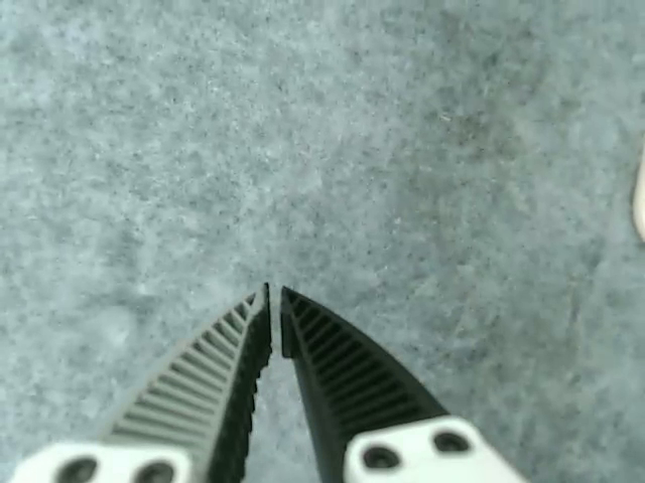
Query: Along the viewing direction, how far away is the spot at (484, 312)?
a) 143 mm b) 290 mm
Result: a
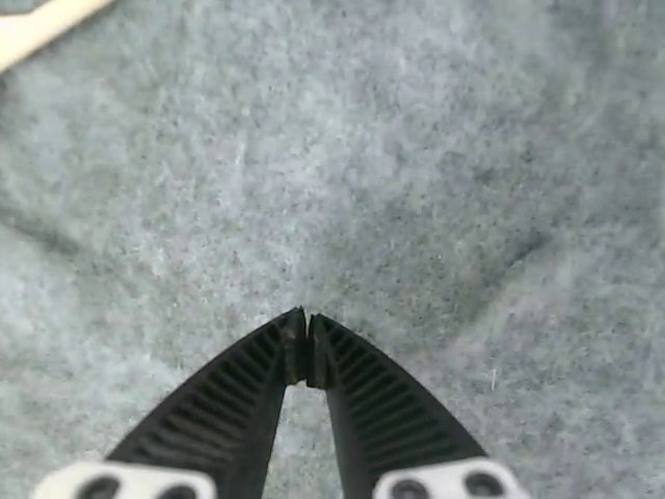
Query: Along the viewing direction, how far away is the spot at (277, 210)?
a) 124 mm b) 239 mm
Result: a
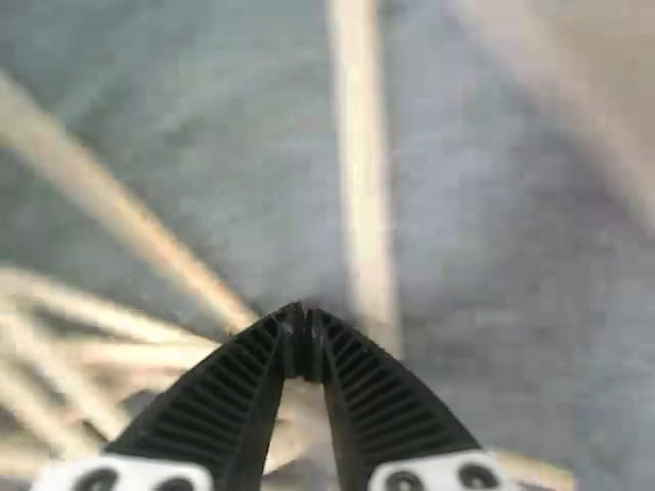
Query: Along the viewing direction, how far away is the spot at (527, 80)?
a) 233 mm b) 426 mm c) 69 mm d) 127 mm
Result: d
